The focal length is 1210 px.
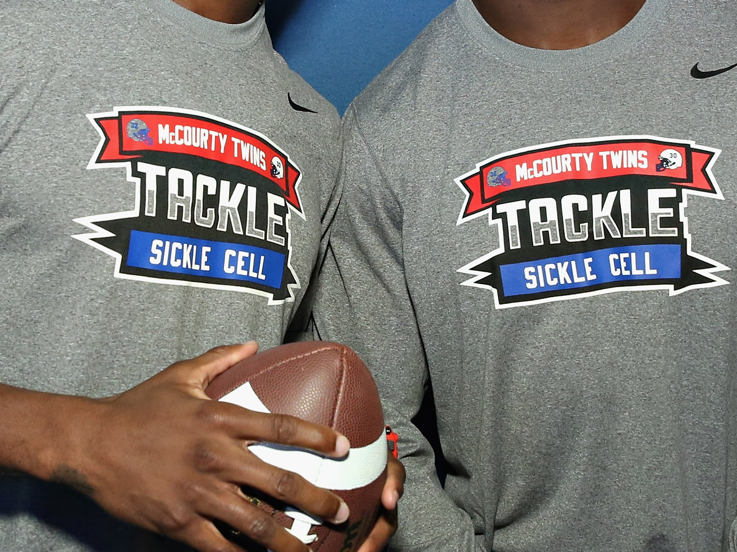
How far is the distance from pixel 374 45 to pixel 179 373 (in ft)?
3.65

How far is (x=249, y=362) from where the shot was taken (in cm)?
123

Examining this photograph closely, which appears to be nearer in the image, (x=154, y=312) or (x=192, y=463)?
(x=192, y=463)

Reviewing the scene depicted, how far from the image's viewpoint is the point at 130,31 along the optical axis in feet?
4.56

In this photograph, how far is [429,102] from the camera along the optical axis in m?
1.60

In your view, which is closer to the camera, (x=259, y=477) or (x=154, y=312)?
(x=259, y=477)

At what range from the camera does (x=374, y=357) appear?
1.60 m

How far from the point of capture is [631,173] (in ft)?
4.89

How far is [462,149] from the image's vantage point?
5.10 ft

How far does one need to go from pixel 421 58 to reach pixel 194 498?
0.82 meters

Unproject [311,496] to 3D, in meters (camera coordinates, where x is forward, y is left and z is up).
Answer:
(1.09, 0.05, -0.20)

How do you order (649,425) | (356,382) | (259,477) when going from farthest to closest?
(649,425) → (356,382) → (259,477)

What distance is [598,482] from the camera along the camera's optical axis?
1.50 metres

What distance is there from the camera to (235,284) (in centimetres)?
140

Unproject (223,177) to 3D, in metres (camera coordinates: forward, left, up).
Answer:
(1.40, 0.17, 0.11)

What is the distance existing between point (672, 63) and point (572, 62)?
0.13 meters

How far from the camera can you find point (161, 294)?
4.41 feet

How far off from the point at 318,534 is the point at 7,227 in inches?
18.4

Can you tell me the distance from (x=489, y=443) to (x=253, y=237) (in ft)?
1.34

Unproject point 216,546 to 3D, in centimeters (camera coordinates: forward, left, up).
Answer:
(107, 13, -24)

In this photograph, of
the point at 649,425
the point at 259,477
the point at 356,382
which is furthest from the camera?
the point at 649,425

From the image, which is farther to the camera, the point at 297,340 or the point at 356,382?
the point at 297,340

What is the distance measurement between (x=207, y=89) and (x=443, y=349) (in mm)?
454
